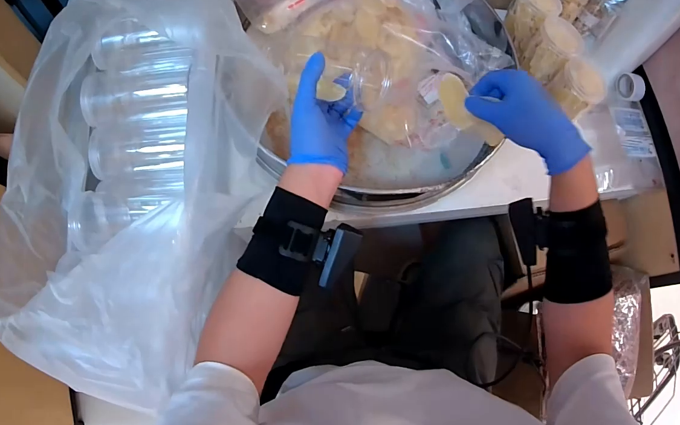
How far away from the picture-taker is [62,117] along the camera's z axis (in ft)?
1.147

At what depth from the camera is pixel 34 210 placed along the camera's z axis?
349 millimetres

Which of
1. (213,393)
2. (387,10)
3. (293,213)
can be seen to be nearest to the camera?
(213,393)

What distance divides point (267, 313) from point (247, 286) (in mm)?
34

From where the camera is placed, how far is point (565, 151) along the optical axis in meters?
0.292

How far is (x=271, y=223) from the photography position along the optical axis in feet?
1.255

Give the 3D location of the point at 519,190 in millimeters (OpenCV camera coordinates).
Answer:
(275, -30, 521)

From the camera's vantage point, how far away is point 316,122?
370 millimetres

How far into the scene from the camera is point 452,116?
404mm

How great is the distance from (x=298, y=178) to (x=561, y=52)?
415 mm

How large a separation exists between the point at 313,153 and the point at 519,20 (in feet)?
1.376

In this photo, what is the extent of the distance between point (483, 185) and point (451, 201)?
0.200 ft

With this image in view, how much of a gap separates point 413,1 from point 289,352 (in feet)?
2.021

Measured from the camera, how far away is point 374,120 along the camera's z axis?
527mm

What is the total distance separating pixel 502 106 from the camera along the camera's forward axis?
358 mm

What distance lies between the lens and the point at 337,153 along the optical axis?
38.6 centimetres

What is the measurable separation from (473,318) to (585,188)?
30.7cm

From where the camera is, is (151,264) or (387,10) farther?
(387,10)

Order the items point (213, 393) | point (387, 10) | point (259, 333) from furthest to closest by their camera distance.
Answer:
point (387, 10), point (259, 333), point (213, 393)

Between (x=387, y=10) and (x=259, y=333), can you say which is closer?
(x=259, y=333)

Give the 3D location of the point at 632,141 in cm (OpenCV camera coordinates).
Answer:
(58.0, -12.6, 55.2)

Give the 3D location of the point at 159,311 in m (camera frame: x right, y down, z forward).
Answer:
(-0.168, 0.095, 0.311)

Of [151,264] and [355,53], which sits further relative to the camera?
[355,53]
